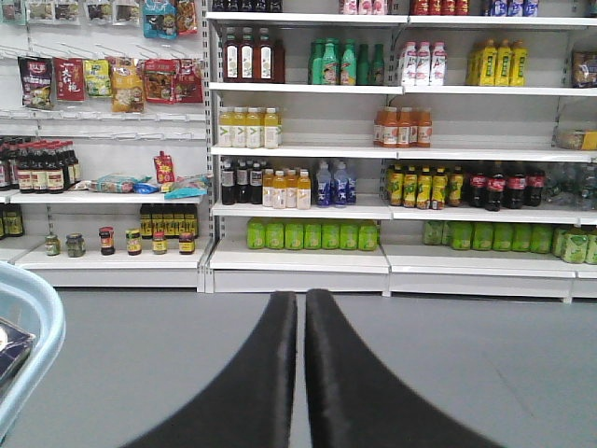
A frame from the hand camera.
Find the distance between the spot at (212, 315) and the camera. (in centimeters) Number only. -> 210.2
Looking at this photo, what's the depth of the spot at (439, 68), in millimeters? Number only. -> 2145
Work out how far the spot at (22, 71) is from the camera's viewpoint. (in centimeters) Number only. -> 234.6
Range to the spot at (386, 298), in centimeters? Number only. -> 229.1
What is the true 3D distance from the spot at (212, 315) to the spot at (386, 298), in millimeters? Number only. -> 852
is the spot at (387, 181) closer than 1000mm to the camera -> no
